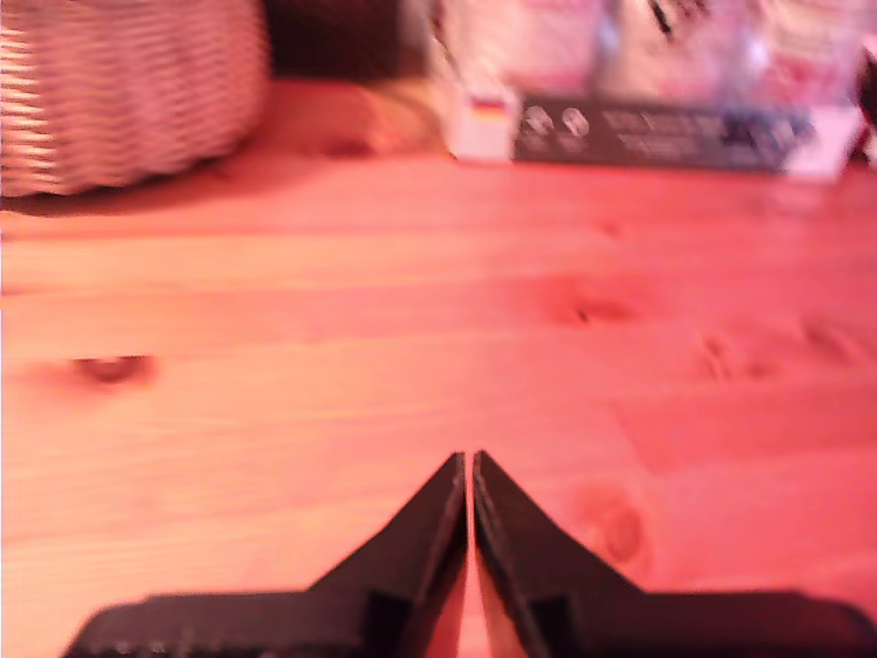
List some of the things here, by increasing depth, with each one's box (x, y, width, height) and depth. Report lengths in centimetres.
wicker basket: [0, 0, 267, 197], 32.3 cm
clear plastic-wrapped jar: [455, 0, 151, 93], 40.2 cm
clear plastic-wrapped jar: [600, 0, 147, 103], 41.6 cm
clear plastic-wrapped jar: [744, 0, 133, 106], 42.6 cm
black and white cardboard tray: [429, 34, 437, 147], 43.0 cm

